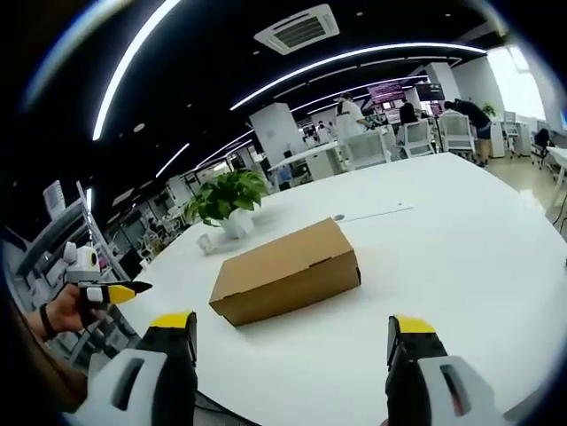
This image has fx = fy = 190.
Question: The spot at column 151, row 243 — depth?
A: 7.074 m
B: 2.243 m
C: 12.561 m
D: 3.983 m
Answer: D

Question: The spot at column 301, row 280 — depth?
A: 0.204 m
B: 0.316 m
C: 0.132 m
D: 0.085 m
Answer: B

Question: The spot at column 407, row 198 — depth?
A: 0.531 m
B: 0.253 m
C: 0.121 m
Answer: A

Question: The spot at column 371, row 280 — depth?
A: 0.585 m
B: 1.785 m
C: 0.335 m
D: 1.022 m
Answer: C

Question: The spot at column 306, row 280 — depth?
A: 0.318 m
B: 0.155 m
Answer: A

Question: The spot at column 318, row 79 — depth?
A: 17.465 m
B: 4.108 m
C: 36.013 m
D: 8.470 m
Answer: B

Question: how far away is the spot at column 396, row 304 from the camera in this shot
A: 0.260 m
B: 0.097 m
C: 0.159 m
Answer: A

